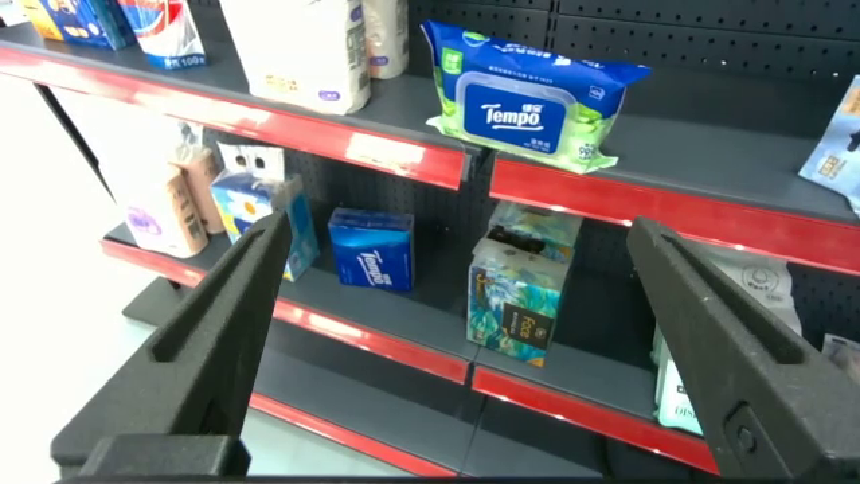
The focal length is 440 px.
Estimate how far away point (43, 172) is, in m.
1.45
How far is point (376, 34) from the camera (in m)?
0.55
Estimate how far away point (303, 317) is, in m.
0.87
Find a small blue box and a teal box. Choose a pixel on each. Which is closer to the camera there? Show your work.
Small blue box: pixel (371, 234), depth: about 77.7 cm
Teal box: pixel (515, 277), depth: about 61.4 cm
Depths: 61.4 < 77.7
Answer: teal box
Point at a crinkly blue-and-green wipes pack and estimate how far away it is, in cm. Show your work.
Position in the image: (530, 100)
Opposite edges: (513, 152), (535, 49)
Size in the image = sqrt((535 - 513)^2 + (152 - 49)^2) = 105 px
Real size: about 9.6 cm
Depth = focal length * real size / size in the image = 440 * 9.6 / 105 = 40.2 cm
